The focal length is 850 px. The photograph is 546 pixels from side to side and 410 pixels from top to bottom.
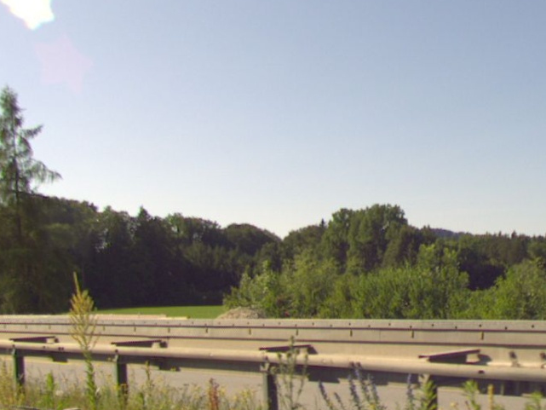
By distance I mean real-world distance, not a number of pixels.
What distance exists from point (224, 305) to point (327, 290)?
4.33 metres

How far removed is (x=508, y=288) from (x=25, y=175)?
3450 cm

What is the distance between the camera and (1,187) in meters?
47.9

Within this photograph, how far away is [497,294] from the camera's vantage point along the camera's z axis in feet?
75.6

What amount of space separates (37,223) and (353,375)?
44.6 m

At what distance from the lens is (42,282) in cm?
4749

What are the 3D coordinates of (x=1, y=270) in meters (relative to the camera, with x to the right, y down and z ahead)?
(-14.21, 3.49, 47.03)

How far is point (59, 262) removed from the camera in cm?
4895

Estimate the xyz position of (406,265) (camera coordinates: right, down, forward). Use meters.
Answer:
(3.76, 1.65, 23.51)

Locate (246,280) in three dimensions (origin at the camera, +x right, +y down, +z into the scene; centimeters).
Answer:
(-88, 262, 3025)

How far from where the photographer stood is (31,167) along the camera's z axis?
49.5m

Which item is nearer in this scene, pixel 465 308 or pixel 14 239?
pixel 465 308

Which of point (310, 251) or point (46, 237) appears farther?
point (46, 237)

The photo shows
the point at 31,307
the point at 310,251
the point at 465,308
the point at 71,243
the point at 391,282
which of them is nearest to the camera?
the point at 465,308

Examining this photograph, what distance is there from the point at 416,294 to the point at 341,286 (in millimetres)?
3699

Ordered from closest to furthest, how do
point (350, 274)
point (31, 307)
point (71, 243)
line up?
point (350, 274), point (31, 307), point (71, 243)

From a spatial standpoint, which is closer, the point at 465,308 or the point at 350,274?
the point at 465,308

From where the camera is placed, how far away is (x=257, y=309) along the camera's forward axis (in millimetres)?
28845

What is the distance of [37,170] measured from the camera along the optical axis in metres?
49.7

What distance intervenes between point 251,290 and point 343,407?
21.9 m

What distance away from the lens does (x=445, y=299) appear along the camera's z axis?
2270 centimetres

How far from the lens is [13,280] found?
1870 inches

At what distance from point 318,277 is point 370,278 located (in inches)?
153
